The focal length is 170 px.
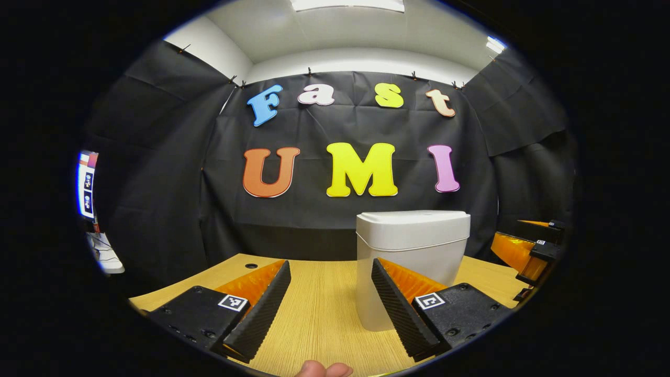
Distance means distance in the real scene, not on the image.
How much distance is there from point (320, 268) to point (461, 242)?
52.2 centimetres

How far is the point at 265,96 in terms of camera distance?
0.810 meters

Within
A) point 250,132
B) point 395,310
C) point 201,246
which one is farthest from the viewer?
point 250,132

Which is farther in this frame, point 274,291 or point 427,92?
point 427,92

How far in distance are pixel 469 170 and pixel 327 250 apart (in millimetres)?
893

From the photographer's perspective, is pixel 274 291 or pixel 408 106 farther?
pixel 408 106

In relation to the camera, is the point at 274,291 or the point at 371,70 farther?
the point at 371,70

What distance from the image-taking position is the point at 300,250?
2.319 feet

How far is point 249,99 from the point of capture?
80.1 cm

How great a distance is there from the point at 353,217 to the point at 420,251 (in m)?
0.537

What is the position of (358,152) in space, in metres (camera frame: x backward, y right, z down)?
(-0.767, 0.125, -0.217)

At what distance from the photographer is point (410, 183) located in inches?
29.23

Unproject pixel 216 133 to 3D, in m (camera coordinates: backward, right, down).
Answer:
(-0.715, -0.646, -0.374)

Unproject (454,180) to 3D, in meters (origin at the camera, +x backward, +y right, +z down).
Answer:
(-0.709, 0.639, -0.071)

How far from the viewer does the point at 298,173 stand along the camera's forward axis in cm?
75.9

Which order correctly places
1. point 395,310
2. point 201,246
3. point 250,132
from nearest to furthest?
point 395,310 → point 201,246 → point 250,132

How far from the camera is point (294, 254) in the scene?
2.319 ft

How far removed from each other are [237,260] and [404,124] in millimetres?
1114

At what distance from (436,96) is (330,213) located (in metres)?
1.110

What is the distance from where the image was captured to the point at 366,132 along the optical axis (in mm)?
784

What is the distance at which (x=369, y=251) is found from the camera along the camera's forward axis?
8.95 inches

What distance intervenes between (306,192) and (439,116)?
935mm

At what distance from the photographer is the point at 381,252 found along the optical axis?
203mm
